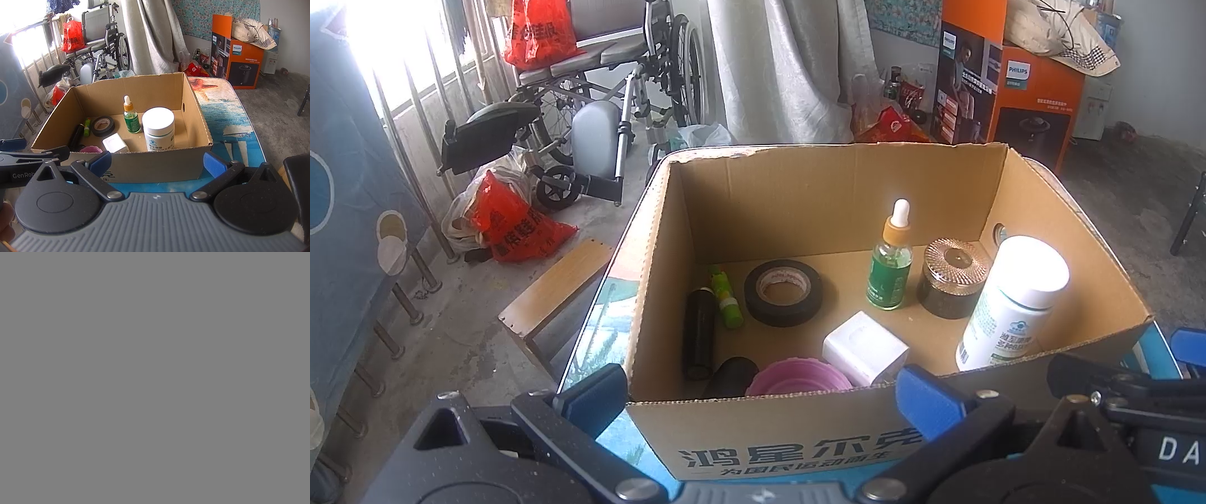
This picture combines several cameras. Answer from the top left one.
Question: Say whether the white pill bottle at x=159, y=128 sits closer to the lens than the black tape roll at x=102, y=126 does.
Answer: Yes

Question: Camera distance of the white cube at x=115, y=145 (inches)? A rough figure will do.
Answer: The camera is 12 inches from the white cube at x=115, y=145.

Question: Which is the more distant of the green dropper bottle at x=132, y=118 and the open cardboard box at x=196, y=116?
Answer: The green dropper bottle, I'd say.

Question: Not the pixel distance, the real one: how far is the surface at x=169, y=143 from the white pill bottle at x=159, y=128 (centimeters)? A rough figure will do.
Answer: They're about 5 centimeters apart.

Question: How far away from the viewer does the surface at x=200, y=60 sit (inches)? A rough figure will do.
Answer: 71 inches, roughly.

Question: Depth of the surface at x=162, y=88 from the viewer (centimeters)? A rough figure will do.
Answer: Roughly 37 centimeters.

